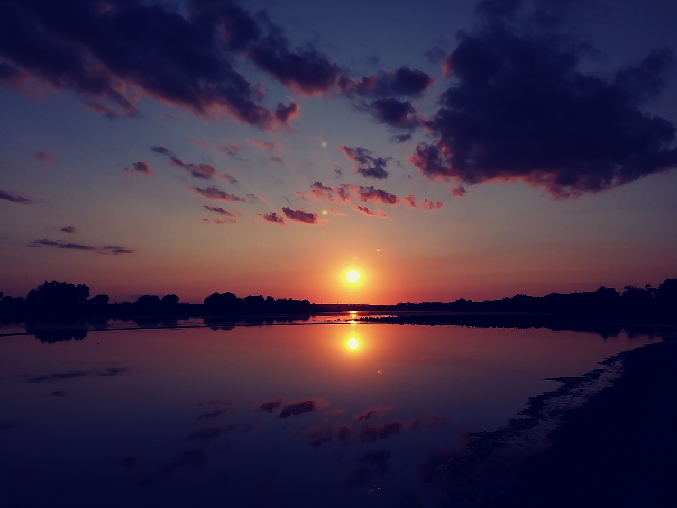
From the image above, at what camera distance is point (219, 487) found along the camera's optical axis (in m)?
10.9

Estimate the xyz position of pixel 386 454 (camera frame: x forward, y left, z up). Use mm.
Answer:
(13172, -1640, -6802)

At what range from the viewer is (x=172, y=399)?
20.1 metres

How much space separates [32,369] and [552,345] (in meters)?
48.7

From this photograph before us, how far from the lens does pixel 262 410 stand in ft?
60.1

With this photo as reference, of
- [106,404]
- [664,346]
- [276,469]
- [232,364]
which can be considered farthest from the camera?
[664,346]

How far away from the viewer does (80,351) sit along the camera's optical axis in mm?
37375

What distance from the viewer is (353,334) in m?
62.7

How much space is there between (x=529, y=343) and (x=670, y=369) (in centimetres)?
1939

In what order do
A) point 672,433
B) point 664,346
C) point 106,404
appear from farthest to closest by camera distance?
point 664,346, point 106,404, point 672,433

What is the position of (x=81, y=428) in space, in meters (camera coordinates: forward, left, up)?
(15.80, 10.44, -7.11)

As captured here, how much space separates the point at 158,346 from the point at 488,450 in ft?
119

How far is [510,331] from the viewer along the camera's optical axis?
64188mm

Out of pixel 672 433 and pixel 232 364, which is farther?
pixel 232 364

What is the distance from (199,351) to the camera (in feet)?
123

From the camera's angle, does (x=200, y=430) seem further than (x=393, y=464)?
Yes

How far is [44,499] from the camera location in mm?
10305

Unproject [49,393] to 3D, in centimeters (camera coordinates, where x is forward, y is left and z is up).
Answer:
(2106, 1563, -758)

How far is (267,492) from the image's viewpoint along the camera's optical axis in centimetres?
1068

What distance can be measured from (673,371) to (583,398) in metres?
11.4

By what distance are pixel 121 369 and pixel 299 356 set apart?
14.2 meters

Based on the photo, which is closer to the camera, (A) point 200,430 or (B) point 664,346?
(A) point 200,430

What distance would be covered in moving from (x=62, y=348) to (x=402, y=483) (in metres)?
41.0
